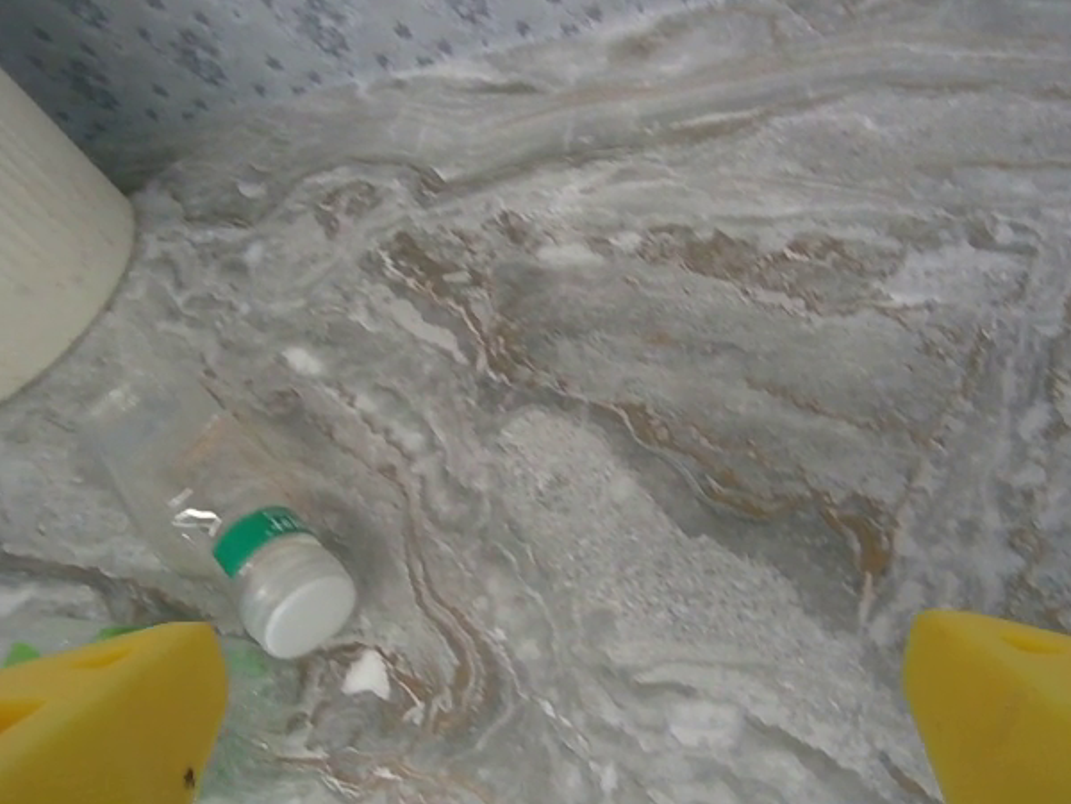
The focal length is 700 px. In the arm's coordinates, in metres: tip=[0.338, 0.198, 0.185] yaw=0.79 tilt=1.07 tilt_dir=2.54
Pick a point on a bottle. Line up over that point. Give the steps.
Bottle: at (202, 488)
Where the gripper would land: (724, 772)
Gap right in the image ≈ -0.241 m
Gap up in the image ≈ 0.135 m
Image right, in the arm's axes = (cos(yaw), sin(yaw)) = (cos(0.79), sin(0.79)) = (0.704, 0.710)
Image up, in the arm's axes = (-sin(yaw), cos(yaw)) = (-0.710, 0.704)
Move = gap right × image right + gap up × image up = -0.241 × (0.704, 0.710) + 0.135 × (-0.710, 0.704) = (-0.266, -0.076) m
Target = tip + move = (0.338, 0.198) + (-0.266, -0.076) = (0.072, 0.122) m
Length of the move = √((-0.266)² + (-0.076)²) = 0.277 m
Lined up already (within 0.02 m)? 0.277 ≥ 0.02, so no
